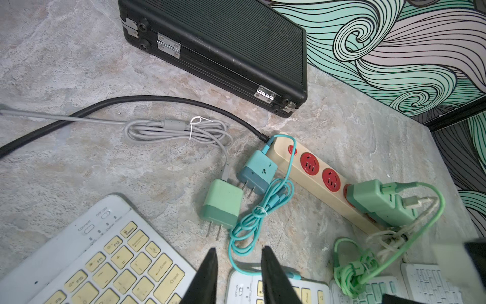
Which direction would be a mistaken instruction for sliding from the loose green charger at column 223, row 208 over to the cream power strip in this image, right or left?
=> left
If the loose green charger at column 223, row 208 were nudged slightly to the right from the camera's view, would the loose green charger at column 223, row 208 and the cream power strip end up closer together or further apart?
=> closer together
